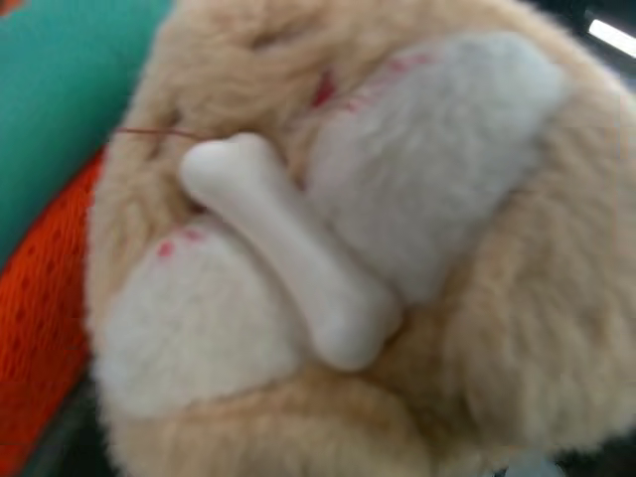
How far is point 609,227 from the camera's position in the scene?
7.6 cm

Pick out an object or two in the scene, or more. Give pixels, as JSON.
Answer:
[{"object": "plush toy", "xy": [328, 258]}]

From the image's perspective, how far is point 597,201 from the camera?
7.9 cm

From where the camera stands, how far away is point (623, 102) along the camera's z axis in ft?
0.208

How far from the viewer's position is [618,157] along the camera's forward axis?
6.5 centimetres

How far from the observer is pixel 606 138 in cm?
6.5

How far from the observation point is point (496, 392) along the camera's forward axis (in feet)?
0.261
